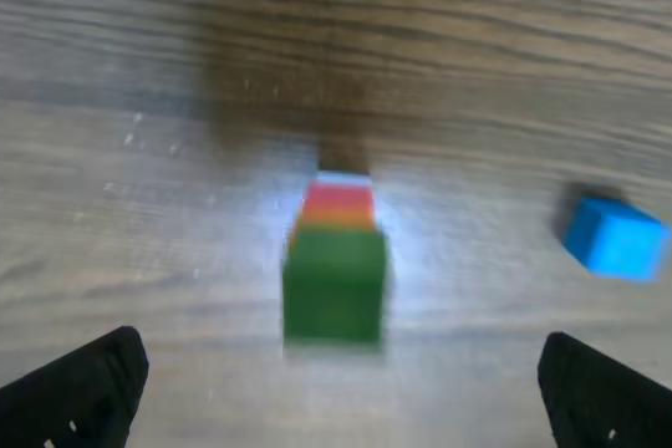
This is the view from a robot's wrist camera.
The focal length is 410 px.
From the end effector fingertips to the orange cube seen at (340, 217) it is 47 mm.
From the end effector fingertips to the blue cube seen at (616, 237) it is 139 mm.
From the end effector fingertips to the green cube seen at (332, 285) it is 17 mm.
